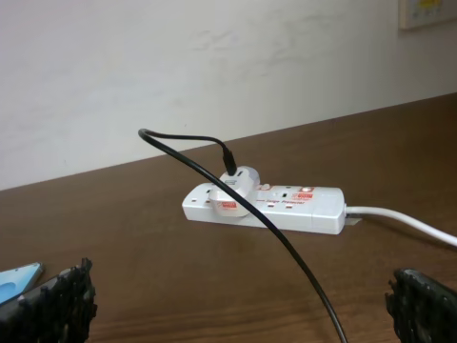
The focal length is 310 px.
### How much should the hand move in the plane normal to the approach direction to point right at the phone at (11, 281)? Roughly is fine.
Left: 28 cm; down: 21 cm

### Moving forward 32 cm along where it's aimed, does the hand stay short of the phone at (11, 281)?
Nope

